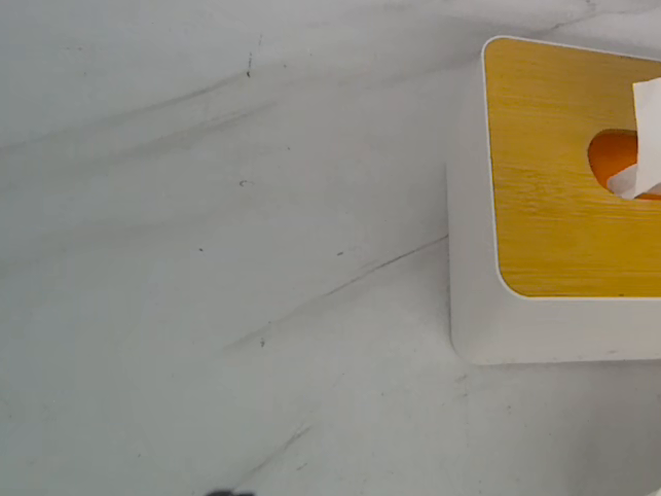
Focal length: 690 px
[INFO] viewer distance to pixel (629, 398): 0.358 m.
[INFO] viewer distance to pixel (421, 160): 0.403 m.
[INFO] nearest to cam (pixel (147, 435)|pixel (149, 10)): Pixel (147, 435).
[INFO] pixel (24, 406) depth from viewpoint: 0.341 m.
